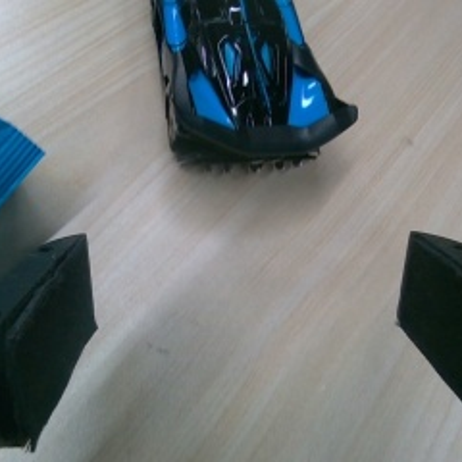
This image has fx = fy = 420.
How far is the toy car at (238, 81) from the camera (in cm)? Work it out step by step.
Actual size ≈ 6.3 cm
Edges: (165, 87), (322, 76)
Apparent size = √((322 - 165)² + (87 - 76)²) = 157 px
Distance = focal length · actual size / apparent size = 420 · 6.3 / 157 = 16.9 cm
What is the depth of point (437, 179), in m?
0.19
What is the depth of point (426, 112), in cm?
20.7
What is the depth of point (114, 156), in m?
0.17
